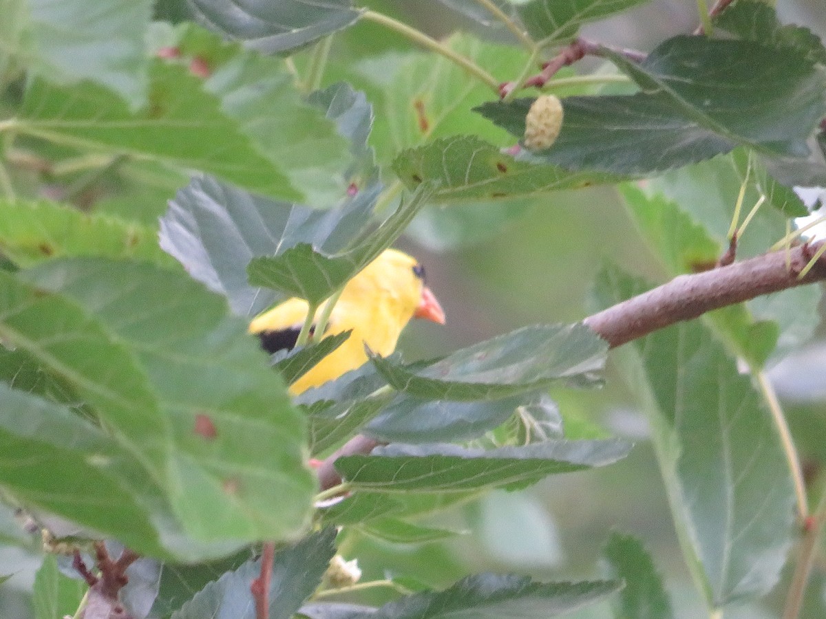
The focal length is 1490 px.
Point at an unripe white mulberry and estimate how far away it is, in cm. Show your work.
Location: (542, 122)
Edge pixels: (533, 149), (553, 95)
Size in the image = sqrt((553 - 533)^2 + (149 - 95)^2) = 58 px
Physical size: about 1.6 cm
Depth = focal length * physical size / size in the image = 1490 * 1.6 / 58 = 41.1 cm
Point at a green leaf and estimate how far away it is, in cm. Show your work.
Location: (711, 454)
Edge pixels: (639, 281), (763, 593)
Size in the image = sqrt((763 - 639)^2 + (593 - 281)^2) = 336 px
Physical size: about 11.9 cm
Depth = focal length * physical size / size in the image = 1490 * 11.9 / 336 = 52.8 cm
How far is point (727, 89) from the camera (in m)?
0.397
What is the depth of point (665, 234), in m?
0.547
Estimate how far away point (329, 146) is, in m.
0.345
